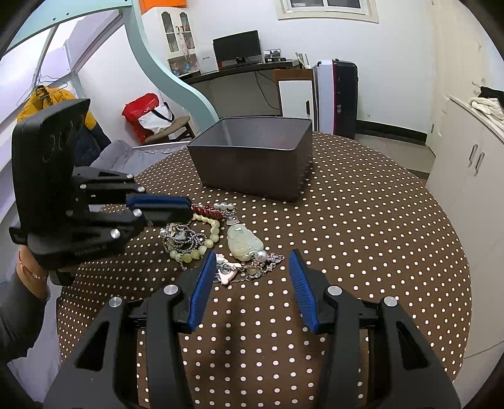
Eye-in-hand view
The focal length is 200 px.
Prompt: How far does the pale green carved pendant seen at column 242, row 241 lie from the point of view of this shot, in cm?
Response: The depth is 18.2 cm.

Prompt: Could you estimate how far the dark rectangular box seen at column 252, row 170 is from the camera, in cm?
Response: That's 21.2 cm.

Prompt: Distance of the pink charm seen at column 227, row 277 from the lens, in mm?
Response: Roughly 160 mm from the viewpoint.

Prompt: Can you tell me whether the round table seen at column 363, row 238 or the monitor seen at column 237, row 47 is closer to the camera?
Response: Closer: the round table

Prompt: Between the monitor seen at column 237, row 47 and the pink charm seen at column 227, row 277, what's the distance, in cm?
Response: About 216.5 cm, straight-line.

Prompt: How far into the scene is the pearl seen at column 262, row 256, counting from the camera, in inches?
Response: Its depth is about 6.5 in.

